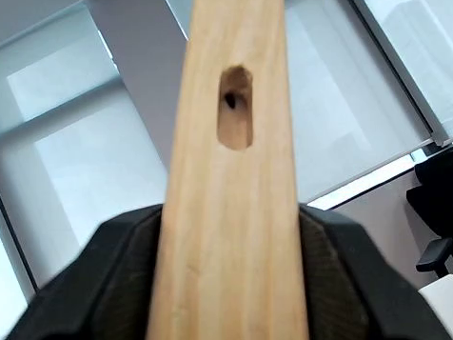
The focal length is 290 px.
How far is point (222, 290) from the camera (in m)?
0.069
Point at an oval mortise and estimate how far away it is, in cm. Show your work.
Location: (236, 132)
Opposite edges: (218, 108), (251, 108)
Apparent span = 251 - 218 = 33 px
Actual span ≈ 1.0 cm
Depth = focal length × actual span / apparent span = 290 × 1.0 / 33 = 8.8 cm
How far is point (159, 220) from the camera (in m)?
0.079
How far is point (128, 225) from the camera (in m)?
0.068
